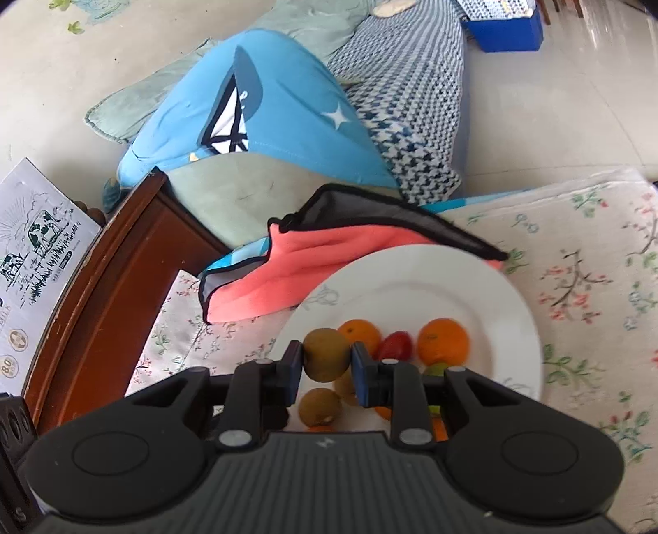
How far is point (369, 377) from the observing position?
0.325 feet

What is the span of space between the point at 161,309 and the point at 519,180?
78.9 centimetres

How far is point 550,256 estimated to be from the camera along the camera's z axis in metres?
0.17

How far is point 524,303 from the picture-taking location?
0.504ft

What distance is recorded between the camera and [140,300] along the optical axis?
383 millimetres

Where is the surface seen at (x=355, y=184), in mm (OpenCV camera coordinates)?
(32, -95, 302)

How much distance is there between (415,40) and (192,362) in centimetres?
82.2

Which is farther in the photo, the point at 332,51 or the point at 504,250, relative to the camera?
the point at 332,51

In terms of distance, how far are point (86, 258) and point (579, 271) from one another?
53.5cm

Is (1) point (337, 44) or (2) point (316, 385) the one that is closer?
(2) point (316, 385)

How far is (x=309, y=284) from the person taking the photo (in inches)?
11.16

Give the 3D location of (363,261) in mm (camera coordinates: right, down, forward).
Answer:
(33, -13, 252)

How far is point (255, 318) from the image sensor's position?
1.073ft

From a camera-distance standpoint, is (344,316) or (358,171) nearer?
(344,316)

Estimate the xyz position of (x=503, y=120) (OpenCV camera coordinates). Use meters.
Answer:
(0.562, -0.488, 0.745)

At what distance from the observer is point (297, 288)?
28.9 cm

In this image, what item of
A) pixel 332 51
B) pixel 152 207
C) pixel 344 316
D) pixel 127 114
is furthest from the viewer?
pixel 332 51

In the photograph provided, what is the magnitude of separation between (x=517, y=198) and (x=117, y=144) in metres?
0.84

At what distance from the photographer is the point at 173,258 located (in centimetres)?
43.0

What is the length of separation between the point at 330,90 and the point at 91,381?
45.5cm

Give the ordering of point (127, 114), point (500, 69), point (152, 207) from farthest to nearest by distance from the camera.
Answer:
1. point (500, 69)
2. point (127, 114)
3. point (152, 207)

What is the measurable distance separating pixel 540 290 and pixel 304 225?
0.21 m

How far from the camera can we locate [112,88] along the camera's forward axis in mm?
598
